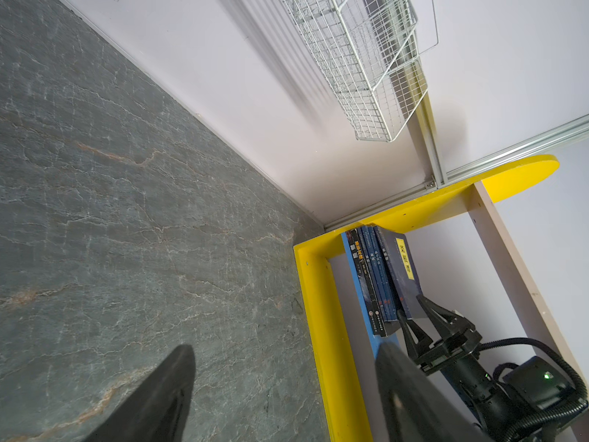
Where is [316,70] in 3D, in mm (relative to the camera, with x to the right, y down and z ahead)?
(41, -277, 489)

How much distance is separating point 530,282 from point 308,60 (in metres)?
0.508

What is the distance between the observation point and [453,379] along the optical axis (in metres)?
0.405

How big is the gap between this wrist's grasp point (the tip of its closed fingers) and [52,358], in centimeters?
24.2

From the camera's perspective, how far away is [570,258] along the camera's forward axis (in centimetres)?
59.9

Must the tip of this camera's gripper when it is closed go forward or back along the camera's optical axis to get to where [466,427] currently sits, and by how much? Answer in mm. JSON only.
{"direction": "back", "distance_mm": 35}

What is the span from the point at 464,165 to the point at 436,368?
1.853 ft

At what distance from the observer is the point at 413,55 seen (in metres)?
0.447

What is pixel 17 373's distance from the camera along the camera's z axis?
186 mm

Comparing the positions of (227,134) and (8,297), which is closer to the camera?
(8,297)

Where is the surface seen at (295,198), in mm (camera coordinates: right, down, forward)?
(2, -66, 777)

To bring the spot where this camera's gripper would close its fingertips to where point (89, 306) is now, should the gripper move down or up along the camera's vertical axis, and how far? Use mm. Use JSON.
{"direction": "down", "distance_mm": 31}

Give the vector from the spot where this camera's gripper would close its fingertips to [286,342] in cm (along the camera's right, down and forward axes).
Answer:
(-1.1, 17.4, 39.8)

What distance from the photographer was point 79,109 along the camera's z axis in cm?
29.3

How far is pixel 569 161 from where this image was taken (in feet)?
2.148

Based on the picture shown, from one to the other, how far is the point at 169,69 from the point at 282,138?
0.871 feet

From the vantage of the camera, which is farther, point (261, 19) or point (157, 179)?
point (261, 19)

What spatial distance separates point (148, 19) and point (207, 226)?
322 mm

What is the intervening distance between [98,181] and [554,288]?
900 millimetres

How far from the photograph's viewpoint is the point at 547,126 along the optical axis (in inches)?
26.13

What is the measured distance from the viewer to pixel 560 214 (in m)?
0.631

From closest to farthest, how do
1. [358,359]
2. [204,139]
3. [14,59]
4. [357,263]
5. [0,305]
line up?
[0,305] < [14,59] < [204,139] < [357,263] < [358,359]

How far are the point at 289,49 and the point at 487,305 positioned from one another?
2.287 feet

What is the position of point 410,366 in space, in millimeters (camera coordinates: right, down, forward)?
(36, 43, 81)

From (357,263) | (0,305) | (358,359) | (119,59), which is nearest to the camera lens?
(0,305)

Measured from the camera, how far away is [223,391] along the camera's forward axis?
0.338m

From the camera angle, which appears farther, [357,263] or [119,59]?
[357,263]
